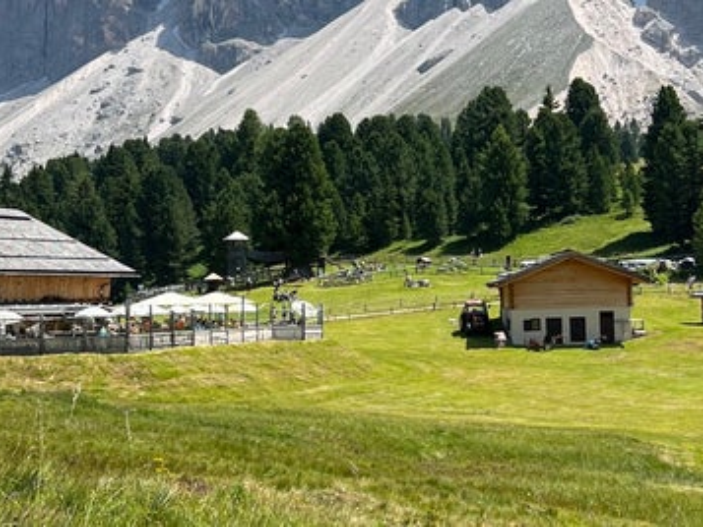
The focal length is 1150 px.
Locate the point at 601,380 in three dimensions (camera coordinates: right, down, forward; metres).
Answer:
(11.53, 5.40, 52.66)

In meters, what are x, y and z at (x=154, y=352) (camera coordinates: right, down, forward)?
(-7.98, 3.63, 46.55)

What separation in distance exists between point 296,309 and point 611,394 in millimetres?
18960

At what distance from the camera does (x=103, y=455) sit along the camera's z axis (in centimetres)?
1555

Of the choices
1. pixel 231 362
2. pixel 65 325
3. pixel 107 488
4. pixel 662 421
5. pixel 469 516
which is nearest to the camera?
pixel 107 488

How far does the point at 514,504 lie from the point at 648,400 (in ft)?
100.0

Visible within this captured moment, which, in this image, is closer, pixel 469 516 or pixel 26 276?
pixel 469 516

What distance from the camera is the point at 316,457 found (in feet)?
66.9

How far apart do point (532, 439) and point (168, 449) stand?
13.8 meters

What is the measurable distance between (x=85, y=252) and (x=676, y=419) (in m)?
37.5

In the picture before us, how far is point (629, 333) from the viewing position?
68.5m

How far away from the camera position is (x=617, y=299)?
2720 inches

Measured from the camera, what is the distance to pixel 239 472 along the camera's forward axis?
1629 centimetres

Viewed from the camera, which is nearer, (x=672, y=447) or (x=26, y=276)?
(x=672, y=447)

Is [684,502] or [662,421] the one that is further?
[662,421]

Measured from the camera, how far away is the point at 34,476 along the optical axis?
29.5ft

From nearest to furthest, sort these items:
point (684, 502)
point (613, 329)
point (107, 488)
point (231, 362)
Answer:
1. point (107, 488)
2. point (684, 502)
3. point (231, 362)
4. point (613, 329)

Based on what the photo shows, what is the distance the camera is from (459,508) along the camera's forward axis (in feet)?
53.9

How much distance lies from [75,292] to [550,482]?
152ft

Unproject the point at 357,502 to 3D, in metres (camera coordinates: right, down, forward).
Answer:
(0.08, 3.28, 15.71)

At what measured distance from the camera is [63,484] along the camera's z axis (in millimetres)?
8350

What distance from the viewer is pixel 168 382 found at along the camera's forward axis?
145 ft

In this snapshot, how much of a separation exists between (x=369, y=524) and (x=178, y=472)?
11.8 feet
